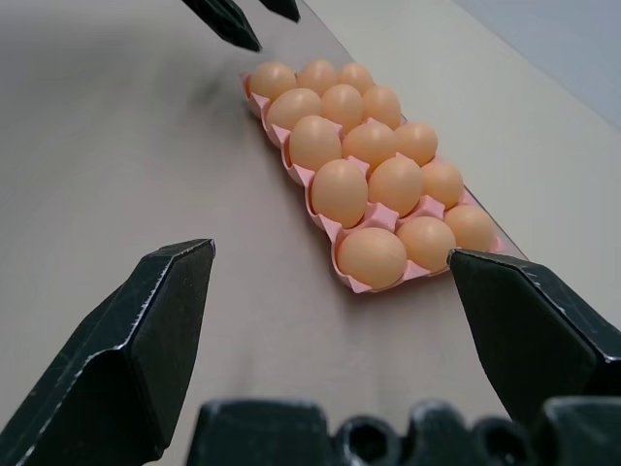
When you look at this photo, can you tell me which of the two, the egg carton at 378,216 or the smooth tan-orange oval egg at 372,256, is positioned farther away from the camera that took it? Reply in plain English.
Of the pair the egg carton at 378,216 and the smooth tan-orange oval egg at 372,256, the one farther out is the egg carton.
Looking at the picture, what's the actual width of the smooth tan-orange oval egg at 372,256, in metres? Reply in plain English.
Side to side, the width of the smooth tan-orange oval egg at 372,256 is about 0.040 metres.
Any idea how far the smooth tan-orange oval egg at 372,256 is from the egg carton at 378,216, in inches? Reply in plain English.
The direct distance between the smooth tan-orange oval egg at 372,256 and the egg carton at 378,216 works out to 1.7 inches.
